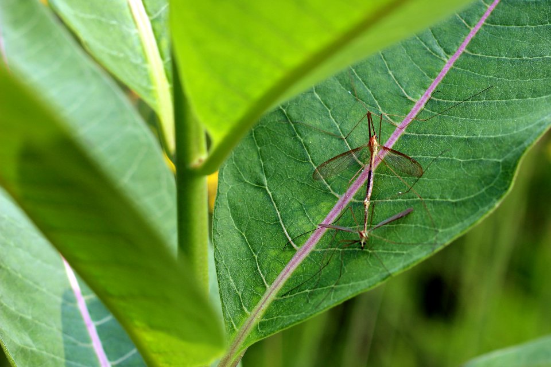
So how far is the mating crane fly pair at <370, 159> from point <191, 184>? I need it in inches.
2.2 in
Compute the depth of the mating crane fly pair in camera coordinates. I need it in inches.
8.8 in
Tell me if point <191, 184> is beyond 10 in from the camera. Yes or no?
no
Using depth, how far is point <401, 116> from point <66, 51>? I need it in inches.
3.8 in
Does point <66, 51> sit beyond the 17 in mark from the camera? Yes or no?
no
